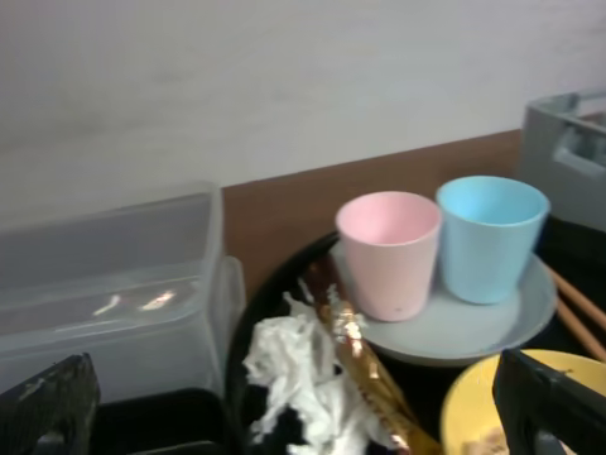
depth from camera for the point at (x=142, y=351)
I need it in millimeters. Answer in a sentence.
Looking through the camera, the point at (x=142, y=351) is about 239 millimeters away.
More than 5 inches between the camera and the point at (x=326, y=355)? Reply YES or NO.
YES
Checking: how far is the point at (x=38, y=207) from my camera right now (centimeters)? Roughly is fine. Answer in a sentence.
In this image, the depth of the point at (x=38, y=207) is roughly 58 centimeters.
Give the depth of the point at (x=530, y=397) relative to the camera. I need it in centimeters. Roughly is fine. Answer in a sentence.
The point at (x=530, y=397) is at a depth of 8 centimeters.
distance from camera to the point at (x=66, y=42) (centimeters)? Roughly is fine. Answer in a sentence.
The z-distance from the camera to the point at (x=66, y=42) is 50 centimeters.
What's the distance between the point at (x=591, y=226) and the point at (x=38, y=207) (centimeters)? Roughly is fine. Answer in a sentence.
The estimated distance from the point at (x=38, y=207) to the point at (x=591, y=226) is 69 centimeters.
